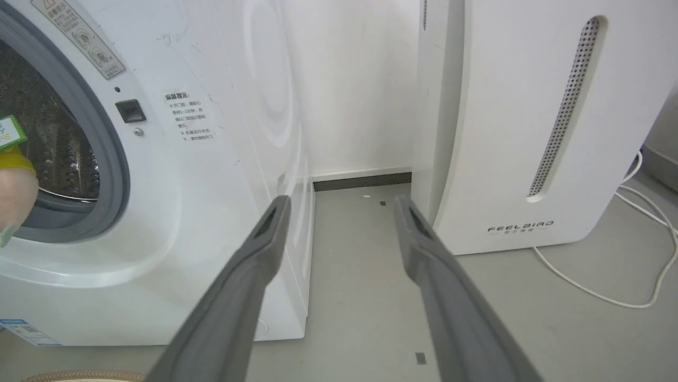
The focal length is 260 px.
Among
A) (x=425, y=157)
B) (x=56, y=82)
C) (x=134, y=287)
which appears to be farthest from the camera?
(x=425, y=157)

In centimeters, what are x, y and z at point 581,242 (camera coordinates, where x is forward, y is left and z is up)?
(63.1, -60.1, -12.7)

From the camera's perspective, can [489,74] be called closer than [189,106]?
No

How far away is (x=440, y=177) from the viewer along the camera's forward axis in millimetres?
537

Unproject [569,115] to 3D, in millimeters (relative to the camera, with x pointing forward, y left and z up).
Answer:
(415, -376, 124)

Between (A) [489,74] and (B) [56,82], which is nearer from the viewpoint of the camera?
(B) [56,82]

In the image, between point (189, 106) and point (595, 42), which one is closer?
point (189, 106)

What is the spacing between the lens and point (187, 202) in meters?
0.30

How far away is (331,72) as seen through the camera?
715 millimetres

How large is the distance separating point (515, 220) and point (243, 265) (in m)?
0.63

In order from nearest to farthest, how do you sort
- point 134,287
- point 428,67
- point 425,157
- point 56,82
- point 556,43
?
point 56,82, point 556,43, point 134,287, point 428,67, point 425,157

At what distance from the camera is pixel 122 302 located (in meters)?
0.42

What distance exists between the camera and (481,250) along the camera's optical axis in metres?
0.63

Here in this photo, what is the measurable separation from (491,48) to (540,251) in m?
0.52

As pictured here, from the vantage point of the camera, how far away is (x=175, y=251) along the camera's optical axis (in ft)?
1.16

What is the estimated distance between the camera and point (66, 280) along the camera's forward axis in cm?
40.3

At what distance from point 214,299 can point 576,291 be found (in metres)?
0.74

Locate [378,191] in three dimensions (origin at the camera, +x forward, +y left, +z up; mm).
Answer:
(910, -137, 0)

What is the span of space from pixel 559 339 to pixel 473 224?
0.26 meters

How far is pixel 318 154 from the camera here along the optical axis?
0.87 m

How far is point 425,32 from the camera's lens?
470mm

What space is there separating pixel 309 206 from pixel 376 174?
0.27 metres

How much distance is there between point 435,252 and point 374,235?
67.6 centimetres
